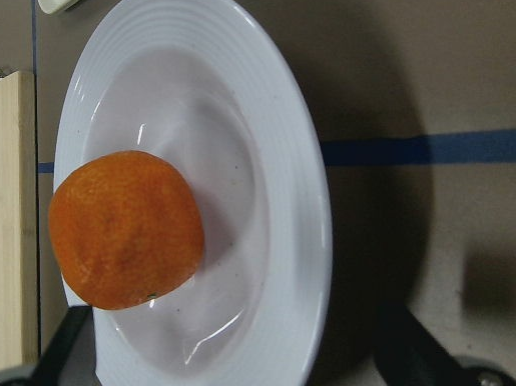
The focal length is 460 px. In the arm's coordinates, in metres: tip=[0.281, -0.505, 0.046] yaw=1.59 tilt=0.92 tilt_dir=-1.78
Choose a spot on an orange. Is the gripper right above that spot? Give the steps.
Orange: pixel (125, 225)
Spot straight below the gripper: (267, 307)
Gap right in the image ≈ -0.055 m
Gap up in the image ≈ 0.029 m
Image right, in the arm's axes = (cos(yaw), sin(yaw)) = (cos(1.59), sin(1.59)) = (-0.019, 1.000)
Image up, in the arm's axes = (-sin(yaw), cos(yaw)) = (-1.000, -0.019)
Move = gap right × image right + gap up × image up = -0.055 × (-0.019, 1.000) + 0.029 × (-1.000, -0.019) = (-0.028, -0.056) m
New position = tip + move = (0.281, -0.505) + (-0.028, -0.056) = (0.253, -0.561) m
Length of the move = √((-0.028)² + (-0.056)²) = 0.063 m
Lined up (within 0.02 m)? 0.063 ≥ 0.02, so no
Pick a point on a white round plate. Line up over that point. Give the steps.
White round plate: pixel (180, 80)
Spot straight below the gripper: (267, 307)
Gap right in the image ≈ -0.061 m
Gap up in the image ≈ 0.098 m
Image right, in the arm's axes = (cos(yaw), sin(yaw)) = (cos(1.59), sin(1.59)) = (-0.019, 1.000)
Image up, in the arm's axes = (-sin(yaw), cos(yaw)) = (-1.000, -0.019)
Move = gap right × image right + gap up × image up = -0.061 × (-0.019, 1.000) + 0.098 × (-1.000, -0.019) = (-0.097, -0.063) m
New position = tip + move = (0.281, -0.505) + (-0.097, -0.063) = (0.184, -0.568) m
Length of the move = √((-0.097)² + (-0.063)²) = 0.116 m
Lined up to begin with (within 0.02 m)? 0.116 ≥ 0.02, so no
